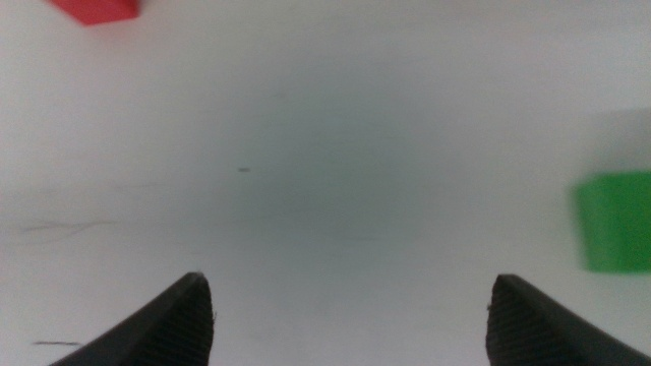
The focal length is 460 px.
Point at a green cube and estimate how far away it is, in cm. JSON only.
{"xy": [615, 221], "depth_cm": 22.2}
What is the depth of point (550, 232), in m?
0.27
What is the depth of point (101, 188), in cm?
34.5
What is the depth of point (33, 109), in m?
0.37
